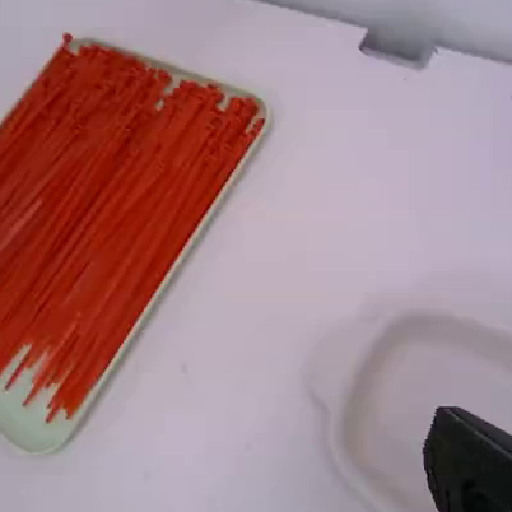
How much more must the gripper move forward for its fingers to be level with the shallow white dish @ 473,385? 20.5cm
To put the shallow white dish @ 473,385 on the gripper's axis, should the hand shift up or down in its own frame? down
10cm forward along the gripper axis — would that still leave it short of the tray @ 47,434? yes
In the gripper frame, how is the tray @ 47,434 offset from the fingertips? left by 11.3cm, down by 23.0cm, forward by 22.6cm
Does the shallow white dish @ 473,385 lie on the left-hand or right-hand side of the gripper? right
